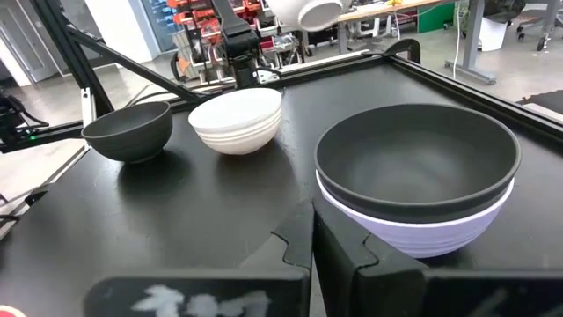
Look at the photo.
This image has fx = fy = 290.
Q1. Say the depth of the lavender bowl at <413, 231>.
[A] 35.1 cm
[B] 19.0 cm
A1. [B]

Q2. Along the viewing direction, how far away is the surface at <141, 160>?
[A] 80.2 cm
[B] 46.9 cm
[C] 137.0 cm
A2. [B]

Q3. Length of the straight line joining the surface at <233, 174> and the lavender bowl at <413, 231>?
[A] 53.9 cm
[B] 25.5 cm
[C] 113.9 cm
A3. [B]

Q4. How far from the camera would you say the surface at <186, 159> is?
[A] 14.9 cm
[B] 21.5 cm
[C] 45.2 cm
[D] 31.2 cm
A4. [C]

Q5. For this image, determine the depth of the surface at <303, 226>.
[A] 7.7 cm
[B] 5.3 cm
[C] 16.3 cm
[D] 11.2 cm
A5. [A]

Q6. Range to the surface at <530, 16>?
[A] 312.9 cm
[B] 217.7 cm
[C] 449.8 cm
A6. [A]

